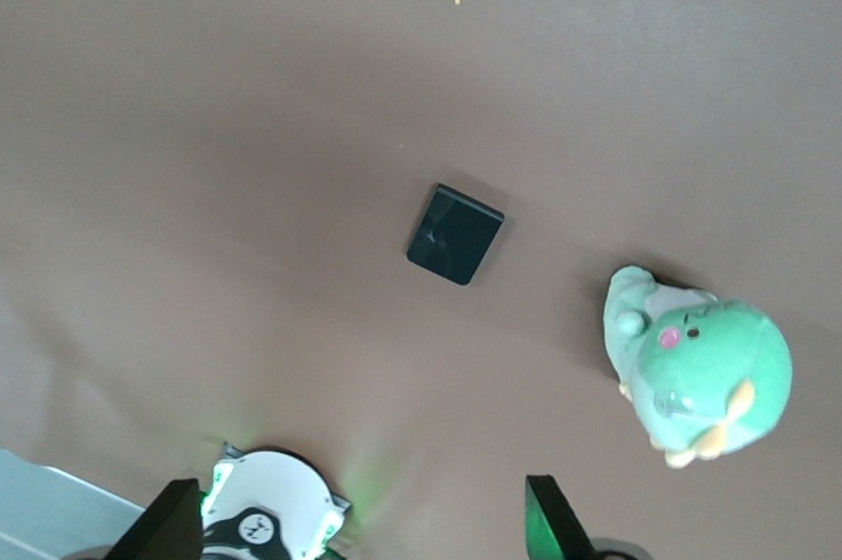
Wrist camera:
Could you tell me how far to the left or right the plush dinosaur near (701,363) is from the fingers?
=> 22.5 centimeters to the right.
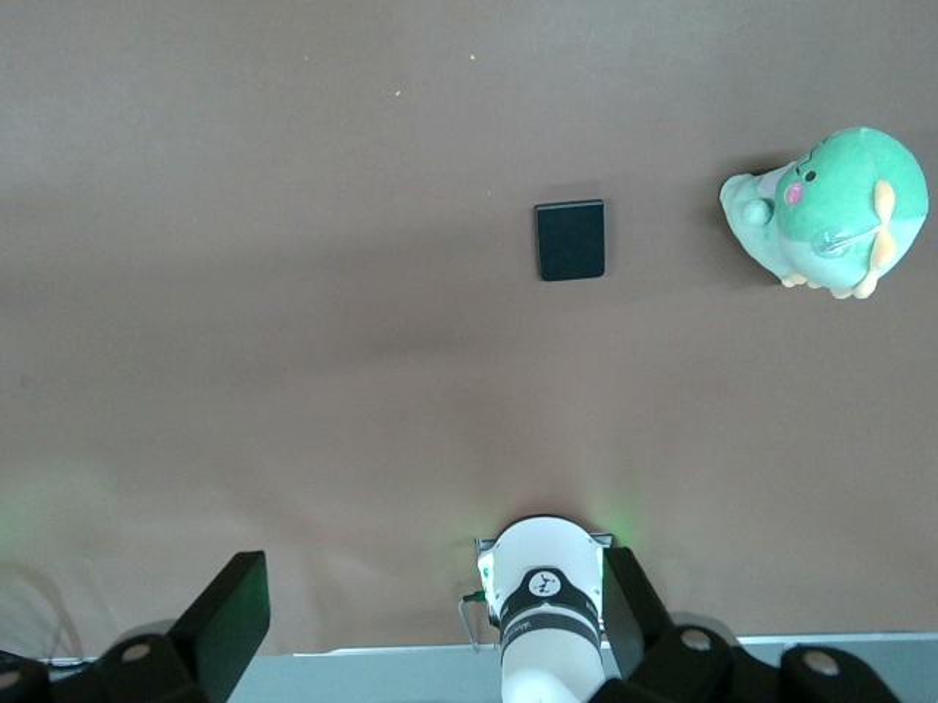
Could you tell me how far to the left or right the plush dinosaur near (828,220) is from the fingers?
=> 28.9 centimeters to the right.
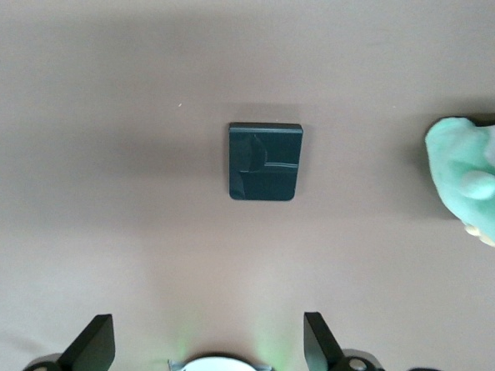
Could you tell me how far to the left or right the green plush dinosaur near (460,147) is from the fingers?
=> 20.4 centimeters to the right.
